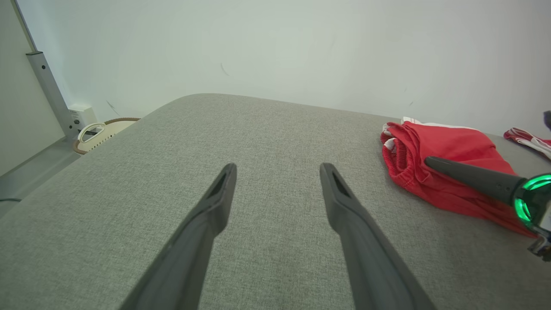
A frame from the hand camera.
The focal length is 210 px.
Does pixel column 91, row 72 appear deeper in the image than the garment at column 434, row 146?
yes
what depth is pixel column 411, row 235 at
Pixel column 411, row 235 sits about 0.190 meters away.
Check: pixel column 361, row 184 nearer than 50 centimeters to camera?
yes
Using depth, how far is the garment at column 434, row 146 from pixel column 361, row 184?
Around 0.097 meters, point to point.
